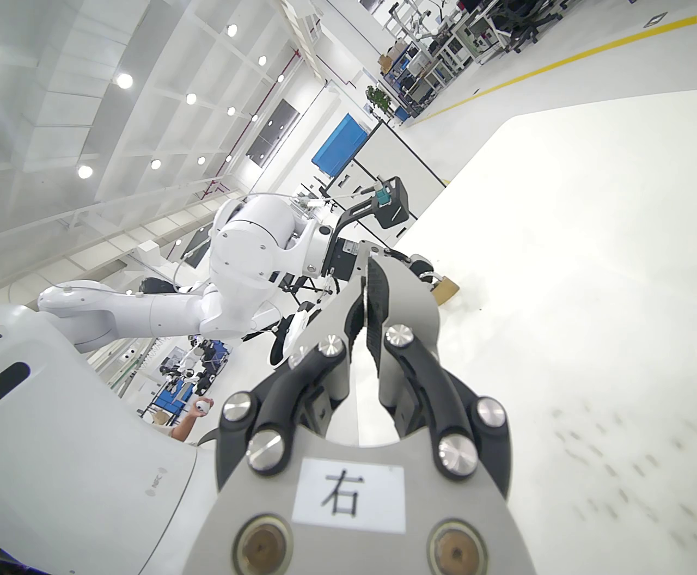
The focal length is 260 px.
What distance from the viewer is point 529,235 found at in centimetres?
33.4

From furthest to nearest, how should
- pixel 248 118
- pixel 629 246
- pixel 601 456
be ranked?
pixel 248 118
pixel 629 246
pixel 601 456

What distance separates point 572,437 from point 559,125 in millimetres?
445

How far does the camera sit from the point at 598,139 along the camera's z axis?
1.037 feet

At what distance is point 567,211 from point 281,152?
7.648m

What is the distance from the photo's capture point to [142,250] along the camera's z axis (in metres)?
5.936

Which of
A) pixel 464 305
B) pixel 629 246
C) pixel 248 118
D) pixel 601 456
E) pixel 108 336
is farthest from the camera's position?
pixel 248 118

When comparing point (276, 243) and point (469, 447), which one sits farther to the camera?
point (276, 243)

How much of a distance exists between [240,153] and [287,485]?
8.530 metres

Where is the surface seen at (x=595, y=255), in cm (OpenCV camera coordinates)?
(23.4, -1.3, 24.3)

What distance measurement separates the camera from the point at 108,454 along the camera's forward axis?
0.315 m

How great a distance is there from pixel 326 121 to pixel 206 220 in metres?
4.407

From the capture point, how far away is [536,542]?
0.157m

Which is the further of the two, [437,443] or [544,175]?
[544,175]

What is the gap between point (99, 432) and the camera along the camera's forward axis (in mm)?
324

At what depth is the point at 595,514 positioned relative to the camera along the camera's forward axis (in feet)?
0.457

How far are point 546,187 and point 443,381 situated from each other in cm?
39.2

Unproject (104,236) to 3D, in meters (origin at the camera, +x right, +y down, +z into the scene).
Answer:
(-5.735, -0.760, 5.677)

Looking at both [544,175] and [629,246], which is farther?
[544,175]

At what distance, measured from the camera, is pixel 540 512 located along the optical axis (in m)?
0.167

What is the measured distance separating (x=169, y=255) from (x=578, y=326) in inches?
334.36

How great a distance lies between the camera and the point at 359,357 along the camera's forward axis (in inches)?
21.63

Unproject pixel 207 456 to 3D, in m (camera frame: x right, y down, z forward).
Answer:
(-0.249, 0.320, 0.422)
